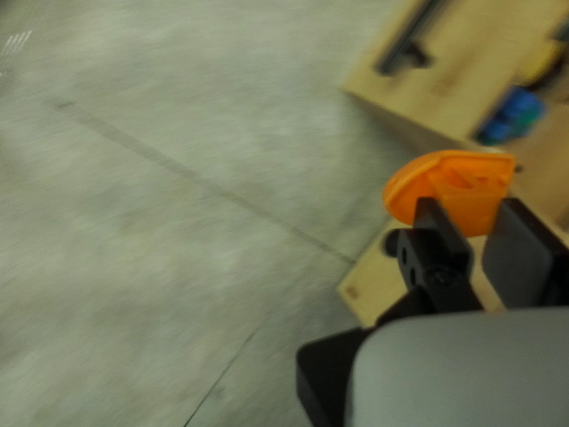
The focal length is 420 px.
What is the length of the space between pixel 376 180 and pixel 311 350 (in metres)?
0.343

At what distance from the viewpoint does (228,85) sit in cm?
32.0

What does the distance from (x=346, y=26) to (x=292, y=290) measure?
26.3 centimetres

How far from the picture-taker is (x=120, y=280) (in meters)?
0.363

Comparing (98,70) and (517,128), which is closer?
(98,70)

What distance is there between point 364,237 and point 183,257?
0.196m

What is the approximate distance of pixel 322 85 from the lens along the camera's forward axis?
13.84 inches

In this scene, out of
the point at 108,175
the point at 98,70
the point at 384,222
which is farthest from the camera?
the point at 384,222

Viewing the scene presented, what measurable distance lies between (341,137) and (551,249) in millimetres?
278

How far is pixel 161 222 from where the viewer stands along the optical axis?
352 millimetres

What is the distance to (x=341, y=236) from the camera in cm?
44.6

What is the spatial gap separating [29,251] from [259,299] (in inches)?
8.37

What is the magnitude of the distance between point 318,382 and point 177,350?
366 millimetres

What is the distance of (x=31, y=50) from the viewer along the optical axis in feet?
0.857

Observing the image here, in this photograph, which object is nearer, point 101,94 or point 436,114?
point 436,114

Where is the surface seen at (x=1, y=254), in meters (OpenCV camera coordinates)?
(-0.205, 0.030, 0.313)

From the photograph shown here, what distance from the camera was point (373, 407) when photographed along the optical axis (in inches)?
2.66

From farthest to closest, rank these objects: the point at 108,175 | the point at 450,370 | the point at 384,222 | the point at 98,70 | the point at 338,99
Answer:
the point at 384,222, the point at 338,99, the point at 108,175, the point at 98,70, the point at 450,370

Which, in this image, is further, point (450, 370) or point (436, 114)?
point (436, 114)

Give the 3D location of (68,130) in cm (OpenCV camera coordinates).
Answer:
(-14.6, -5.6, 29.1)

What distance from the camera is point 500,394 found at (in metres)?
0.065

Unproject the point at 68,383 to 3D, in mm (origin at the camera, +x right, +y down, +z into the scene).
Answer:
(-197, 155, 390)

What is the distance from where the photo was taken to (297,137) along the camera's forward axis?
366mm
